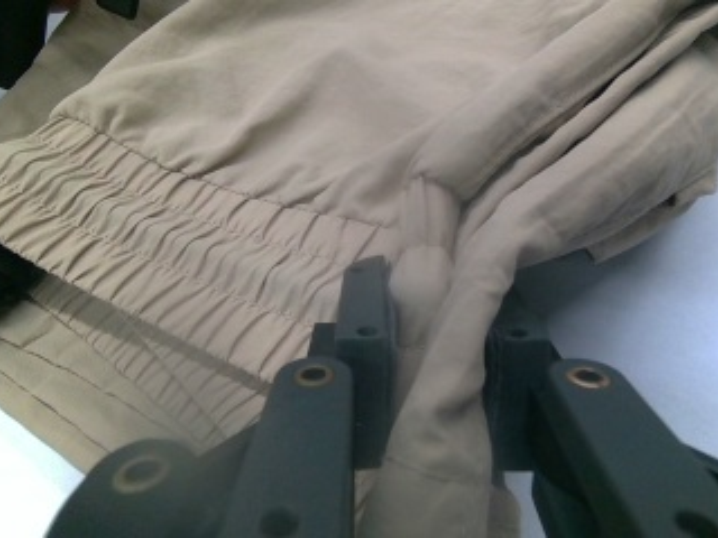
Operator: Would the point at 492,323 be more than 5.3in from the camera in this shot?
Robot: no
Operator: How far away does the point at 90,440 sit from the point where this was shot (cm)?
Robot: 14.0cm
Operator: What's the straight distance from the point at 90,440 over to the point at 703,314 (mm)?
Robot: 172mm
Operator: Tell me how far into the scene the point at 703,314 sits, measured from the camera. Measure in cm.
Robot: 12.6cm
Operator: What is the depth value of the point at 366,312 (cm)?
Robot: 8.4cm
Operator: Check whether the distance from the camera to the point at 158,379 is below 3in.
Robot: no
